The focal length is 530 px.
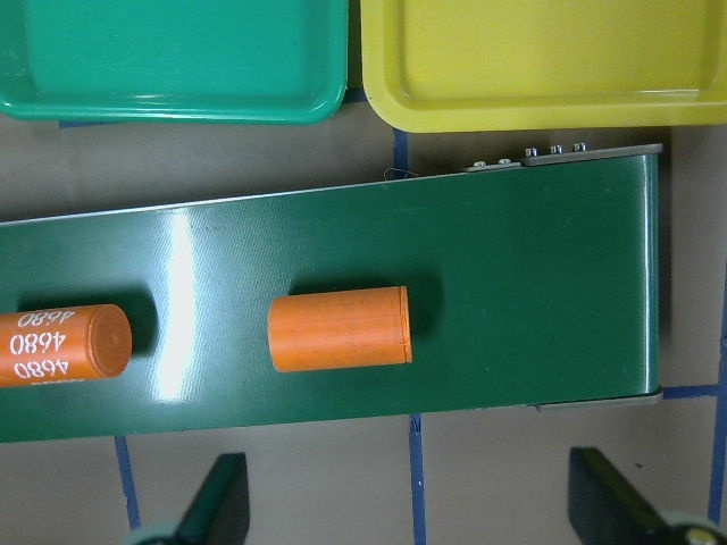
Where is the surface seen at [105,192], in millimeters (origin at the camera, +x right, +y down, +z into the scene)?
(-200, -58, 396)

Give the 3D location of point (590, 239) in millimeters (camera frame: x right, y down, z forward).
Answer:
(132, -18, 316)

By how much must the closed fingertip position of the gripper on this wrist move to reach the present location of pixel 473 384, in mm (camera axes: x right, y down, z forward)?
(55, 14, 177)

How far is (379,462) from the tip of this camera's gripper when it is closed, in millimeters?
287

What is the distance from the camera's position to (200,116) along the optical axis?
356 mm

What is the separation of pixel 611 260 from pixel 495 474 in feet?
0.682

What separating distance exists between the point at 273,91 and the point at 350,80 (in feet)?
0.182

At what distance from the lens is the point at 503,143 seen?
375 mm

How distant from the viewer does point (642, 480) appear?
0.421 meters

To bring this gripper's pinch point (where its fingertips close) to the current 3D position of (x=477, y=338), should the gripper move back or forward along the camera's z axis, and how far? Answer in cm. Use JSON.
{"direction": "forward", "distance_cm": 17.2}

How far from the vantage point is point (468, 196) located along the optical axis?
0.316m

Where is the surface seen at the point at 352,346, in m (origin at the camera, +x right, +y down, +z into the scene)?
(-0.010, 0.044, 0.300)

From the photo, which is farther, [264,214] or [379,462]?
[379,462]

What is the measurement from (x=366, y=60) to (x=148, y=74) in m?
0.160

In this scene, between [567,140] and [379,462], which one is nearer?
[567,140]

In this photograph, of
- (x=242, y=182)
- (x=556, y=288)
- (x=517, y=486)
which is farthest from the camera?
(x=517, y=486)

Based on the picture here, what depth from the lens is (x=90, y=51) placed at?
1.226 ft

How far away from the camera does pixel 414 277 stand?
12.90 inches

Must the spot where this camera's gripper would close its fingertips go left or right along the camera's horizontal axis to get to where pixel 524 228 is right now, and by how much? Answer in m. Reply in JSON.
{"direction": "right", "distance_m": 0.082}

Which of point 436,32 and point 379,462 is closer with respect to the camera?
point 436,32

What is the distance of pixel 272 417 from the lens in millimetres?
350

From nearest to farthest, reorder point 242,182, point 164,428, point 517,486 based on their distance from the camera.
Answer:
point 164,428
point 242,182
point 517,486

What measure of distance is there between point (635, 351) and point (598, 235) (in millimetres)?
78

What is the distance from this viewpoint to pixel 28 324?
314 millimetres

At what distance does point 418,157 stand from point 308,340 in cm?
16.1

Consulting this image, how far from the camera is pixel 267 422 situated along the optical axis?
350 mm

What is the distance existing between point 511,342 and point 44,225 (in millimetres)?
306
